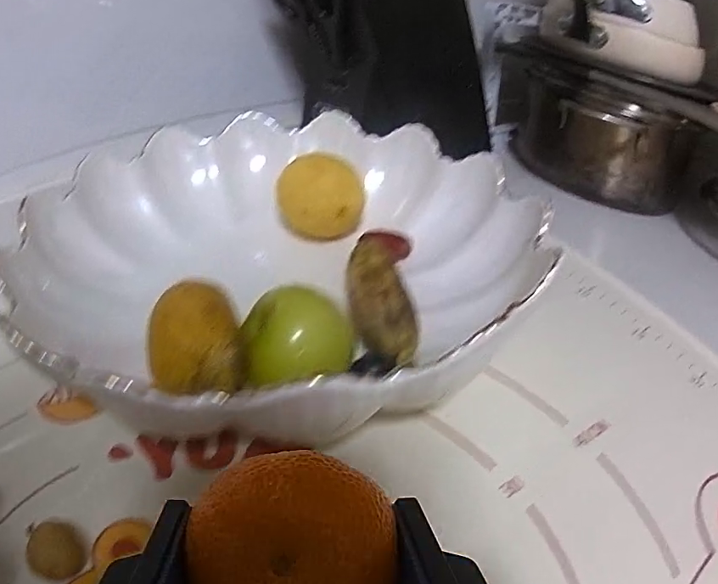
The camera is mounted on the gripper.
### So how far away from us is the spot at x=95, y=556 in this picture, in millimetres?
161mm.

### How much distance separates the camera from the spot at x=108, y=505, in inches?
7.1in.

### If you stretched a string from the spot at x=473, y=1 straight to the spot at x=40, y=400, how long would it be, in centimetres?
49.1cm.

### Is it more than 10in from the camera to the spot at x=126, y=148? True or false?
True.

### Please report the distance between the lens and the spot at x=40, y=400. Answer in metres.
0.227m.

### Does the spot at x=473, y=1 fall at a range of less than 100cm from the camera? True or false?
True.

